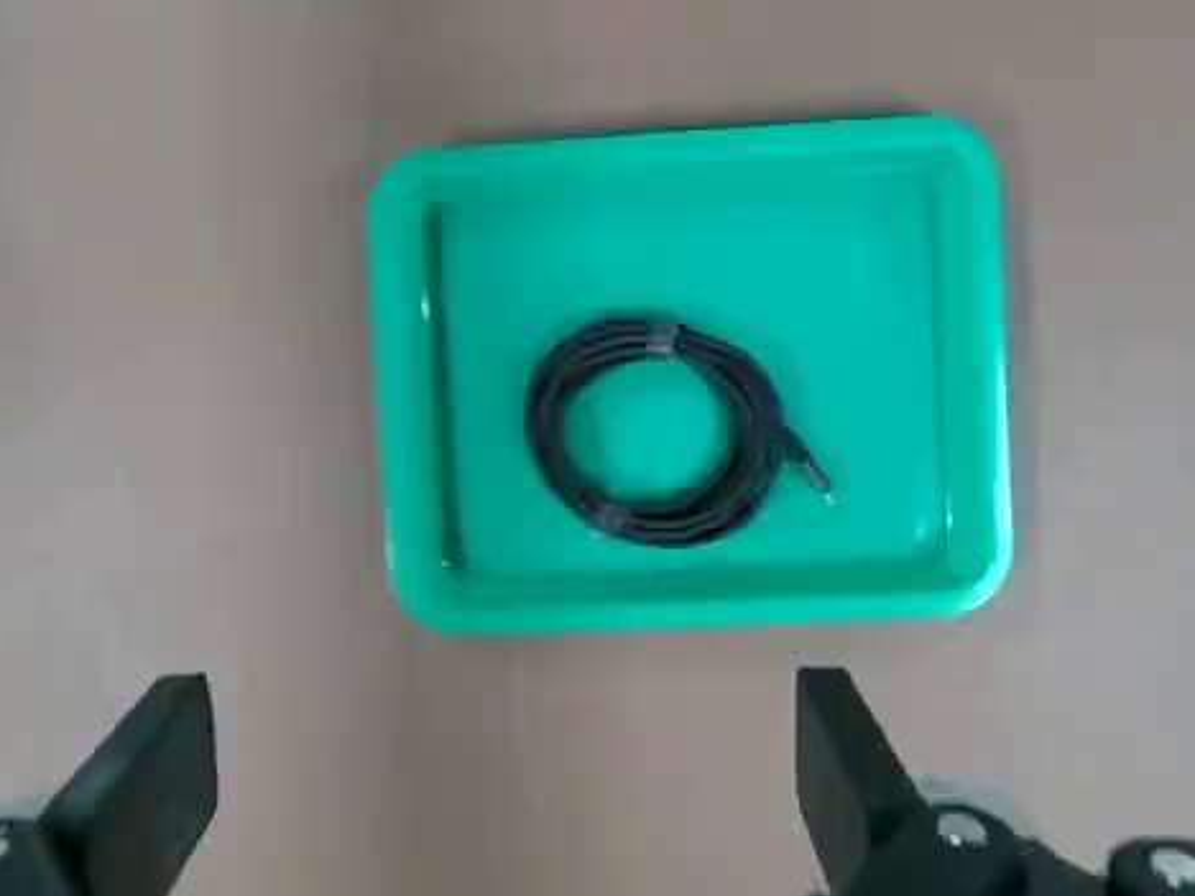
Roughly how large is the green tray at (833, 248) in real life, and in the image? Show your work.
True size ≈ 33.9 cm
Edges: (377, 391), (1005, 364)
Size in the image = √((1005 - 377)² + (391 - 364)²) = 629 px
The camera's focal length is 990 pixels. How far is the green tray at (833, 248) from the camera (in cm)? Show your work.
Depth = focal length · true size / size in the image = 990 · 33.9 / 629 = 53.4 cm
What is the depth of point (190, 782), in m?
0.131
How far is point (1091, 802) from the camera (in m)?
0.548
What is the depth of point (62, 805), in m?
0.108
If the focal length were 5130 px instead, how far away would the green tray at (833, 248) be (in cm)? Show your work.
Depth = focal length · true size / size in the image = 5130 · 33.9 / 629 = 276.5 cm
